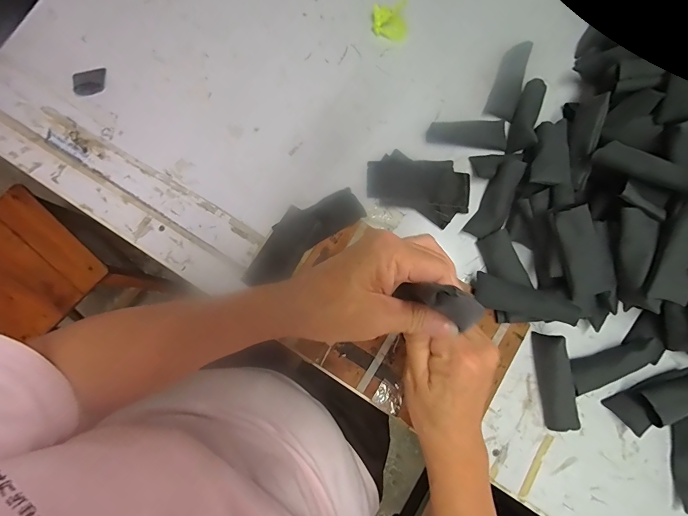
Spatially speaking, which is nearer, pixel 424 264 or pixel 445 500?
pixel 424 264

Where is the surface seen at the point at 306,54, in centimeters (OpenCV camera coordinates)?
(-5.6, -30.1, 49.3)

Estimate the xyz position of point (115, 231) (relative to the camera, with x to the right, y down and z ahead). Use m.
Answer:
(-0.300, -0.035, 0.439)

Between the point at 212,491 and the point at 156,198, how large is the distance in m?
0.367

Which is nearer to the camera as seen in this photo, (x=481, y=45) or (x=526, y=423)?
(x=526, y=423)

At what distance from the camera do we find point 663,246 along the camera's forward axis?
0.337 m

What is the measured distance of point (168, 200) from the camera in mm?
445

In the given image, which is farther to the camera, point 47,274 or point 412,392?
point 47,274

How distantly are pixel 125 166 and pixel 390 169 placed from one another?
360 mm

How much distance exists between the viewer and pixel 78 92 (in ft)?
1.536

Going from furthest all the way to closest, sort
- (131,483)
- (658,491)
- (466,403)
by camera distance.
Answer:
1. (658,491)
2. (466,403)
3. (131,483)

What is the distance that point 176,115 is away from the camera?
470 mm

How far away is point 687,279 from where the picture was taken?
32.6 centimetres

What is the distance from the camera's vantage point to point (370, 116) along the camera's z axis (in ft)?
1.537

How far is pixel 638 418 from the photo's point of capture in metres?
0.375

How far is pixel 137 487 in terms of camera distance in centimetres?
18.3

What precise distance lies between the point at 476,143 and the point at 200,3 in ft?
1.529

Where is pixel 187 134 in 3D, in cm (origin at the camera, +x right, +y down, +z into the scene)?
(-21.7, -17.1, 46.3)

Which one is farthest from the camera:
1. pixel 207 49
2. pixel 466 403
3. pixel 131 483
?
pixel 207 49

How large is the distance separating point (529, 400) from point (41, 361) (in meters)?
0.471

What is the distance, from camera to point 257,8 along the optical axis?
20.28 inches

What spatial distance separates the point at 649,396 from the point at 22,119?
34.15 inches

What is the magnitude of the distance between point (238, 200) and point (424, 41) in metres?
0.360
